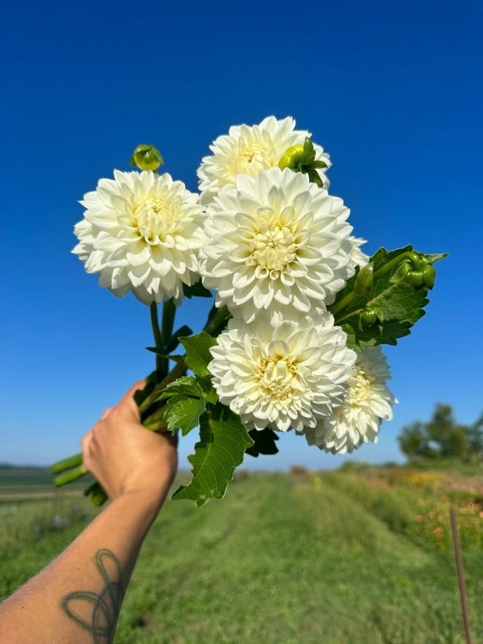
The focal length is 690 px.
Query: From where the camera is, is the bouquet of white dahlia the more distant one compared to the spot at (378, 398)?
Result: No.
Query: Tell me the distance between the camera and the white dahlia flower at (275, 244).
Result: 19.0 inches, roughly.
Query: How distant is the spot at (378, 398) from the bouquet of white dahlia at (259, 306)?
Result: Looks like 6.2 inches.
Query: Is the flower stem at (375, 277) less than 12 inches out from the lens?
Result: No.
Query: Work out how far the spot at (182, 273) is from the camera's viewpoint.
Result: The camera is 20.9 inches from the spot at (182, 273).
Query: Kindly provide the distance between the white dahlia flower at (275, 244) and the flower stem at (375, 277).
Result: approx 3.8 inches
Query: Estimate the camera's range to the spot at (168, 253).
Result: Somewhere near 20.7 inches.
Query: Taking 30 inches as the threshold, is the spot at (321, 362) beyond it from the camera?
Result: No.
